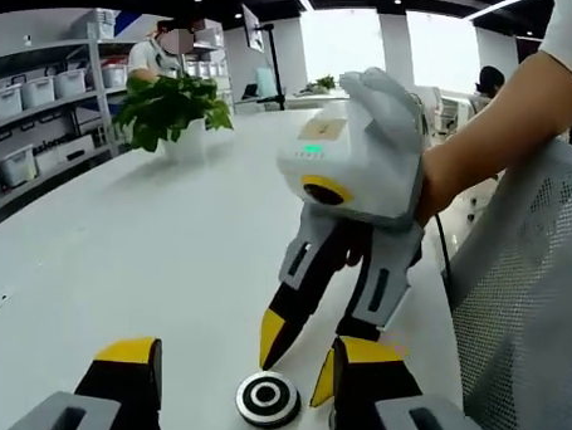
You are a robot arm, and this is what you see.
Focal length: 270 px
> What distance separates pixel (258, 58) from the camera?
roughly 490.4 cm
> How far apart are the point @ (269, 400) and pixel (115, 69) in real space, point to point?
roughly 290.6 cm
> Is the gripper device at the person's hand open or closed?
It is open, with a gap between its two fingertips.
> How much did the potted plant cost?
The photo can't show that.
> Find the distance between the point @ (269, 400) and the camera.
roughly 14.2 cm
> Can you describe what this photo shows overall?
A person's arm extends over a long white table, with a white and grey two-fingered gripper device at the hand, its black and yellow tips near a round black and silver object. A leafy green plant in a white pot stands farther along the table. Behind it are shelves of white bins, a couple of people, and bright windows.
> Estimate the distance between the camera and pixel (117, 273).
roughly 29.9 cm
